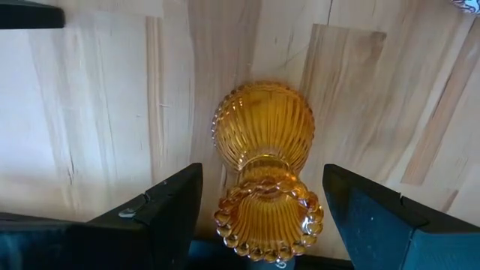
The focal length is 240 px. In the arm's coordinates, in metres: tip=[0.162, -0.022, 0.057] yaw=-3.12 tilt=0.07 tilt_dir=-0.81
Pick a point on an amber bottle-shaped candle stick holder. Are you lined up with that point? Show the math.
Amber bottle-shaped candle stick holder: at (262, 135)
Spot straight below the gripper: (264, 179)
Error right in the image ≈ 0.000 m
Error up in the image ≈ 0.013 m
Image right, in the arm's axes = (cos(yaw), sin(yaw)) = (cos(-3.12), sin(-3.12)) = (-1.000, -0.022)
Image up, in the arm's axes = (-sin(yaw), cos(yaw)) = (0.022, -1.000)
Move = error right × image right + error up × image up = 0.000 × (-1.000, -0.022) + 0.013 × (0.022, -1.000) = (0.000, -0.013) m
Target = tip + move = (0.162, -0.022) + (0.000, -0.013) = (0.162, -0.035) m
Distance to move = √(0.000² + (-0.013)²) = 0.013 m
Lined up (within 0.02 m)? 0.013 < 0.02, so yes
